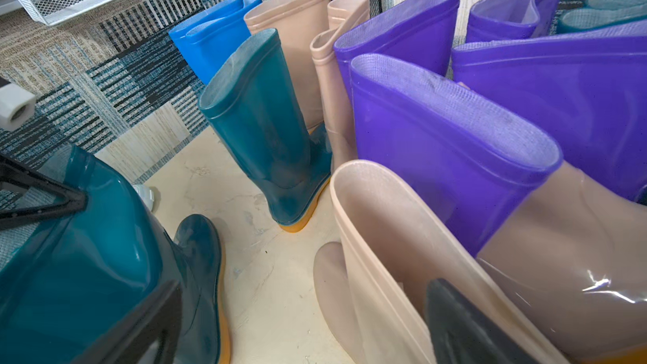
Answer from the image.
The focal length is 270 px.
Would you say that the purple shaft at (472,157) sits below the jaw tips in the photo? No
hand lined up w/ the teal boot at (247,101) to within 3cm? No
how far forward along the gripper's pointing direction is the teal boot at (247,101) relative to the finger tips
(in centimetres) 22.6cm
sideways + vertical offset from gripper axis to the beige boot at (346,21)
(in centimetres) Right 4.8cm; up 7.2cm
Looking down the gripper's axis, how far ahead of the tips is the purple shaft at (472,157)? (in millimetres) 89mm
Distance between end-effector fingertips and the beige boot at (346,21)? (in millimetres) 298mm
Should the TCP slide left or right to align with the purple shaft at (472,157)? Right
